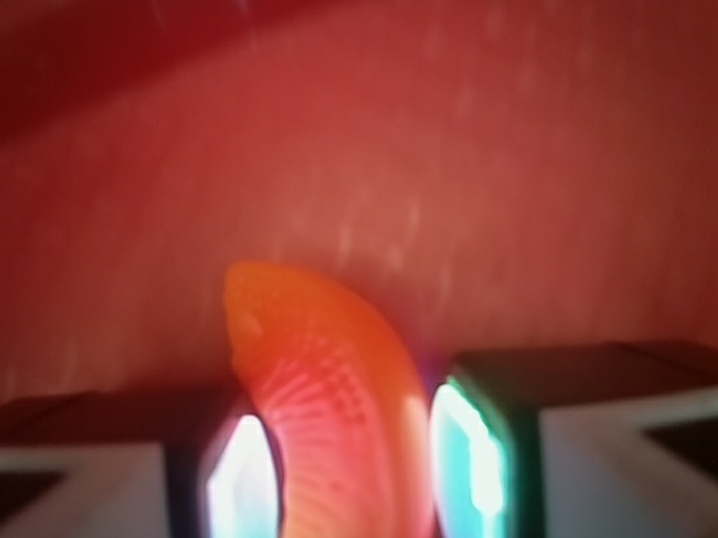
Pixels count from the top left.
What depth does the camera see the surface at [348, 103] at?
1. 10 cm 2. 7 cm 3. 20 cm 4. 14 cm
2
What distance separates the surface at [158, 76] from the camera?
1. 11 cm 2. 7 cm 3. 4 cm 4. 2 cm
2
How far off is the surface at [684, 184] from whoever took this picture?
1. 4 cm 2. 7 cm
2
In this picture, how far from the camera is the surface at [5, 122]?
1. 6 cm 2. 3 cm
1
